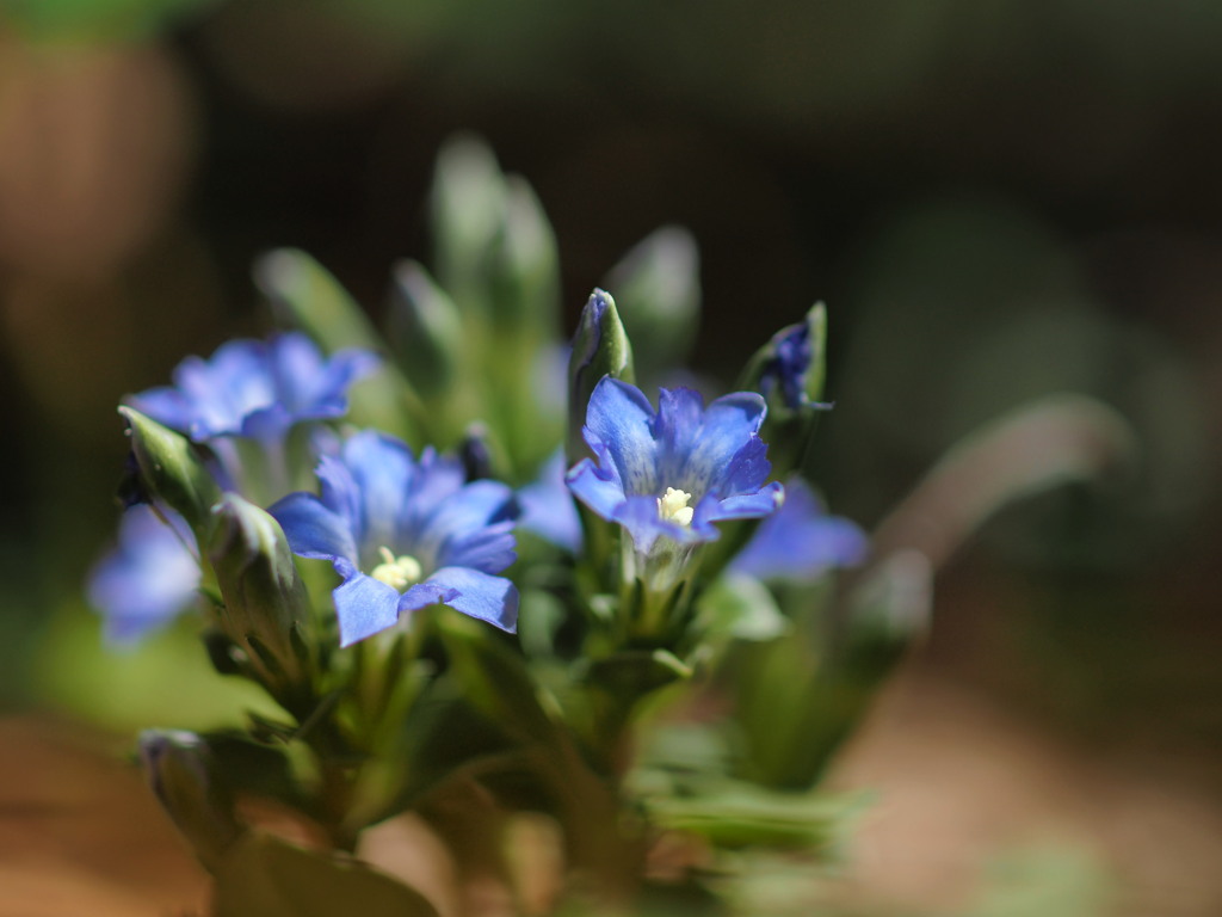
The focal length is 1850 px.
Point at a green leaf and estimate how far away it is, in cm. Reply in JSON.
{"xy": [757, 817], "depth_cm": 14.1}
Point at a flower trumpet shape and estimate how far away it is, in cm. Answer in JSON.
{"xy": [406, 536], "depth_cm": 12.9}
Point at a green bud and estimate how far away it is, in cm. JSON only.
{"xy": [263, 597], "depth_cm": 12.1}
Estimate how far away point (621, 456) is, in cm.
12.1
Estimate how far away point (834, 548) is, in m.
0.15
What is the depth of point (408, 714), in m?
0.14
